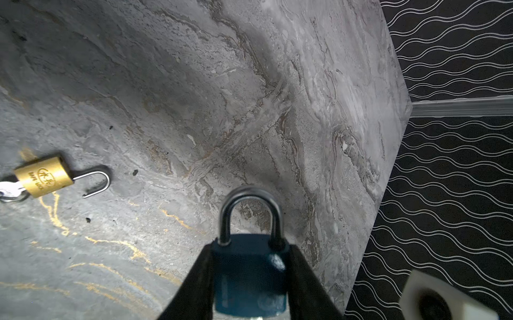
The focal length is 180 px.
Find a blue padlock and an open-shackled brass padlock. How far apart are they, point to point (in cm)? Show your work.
Blue padlock: pixel (250, 257), depth ~ 7.8 cm
Open-shackled brass padlock: pixel (43, 177), depth ~ 13.7 cm
Gap across the image ~ 16.0 cm
Depth gap = 13.7 - 7.8 = 5.9 cm
Straight-line distance = sqrt(gap across the image**2 + depth gap**2) = sqrt(16.0**2 + 5.9**2) = 17.1 cm
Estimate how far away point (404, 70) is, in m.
0.553
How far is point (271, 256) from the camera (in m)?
0.079
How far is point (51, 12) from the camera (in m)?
0.136
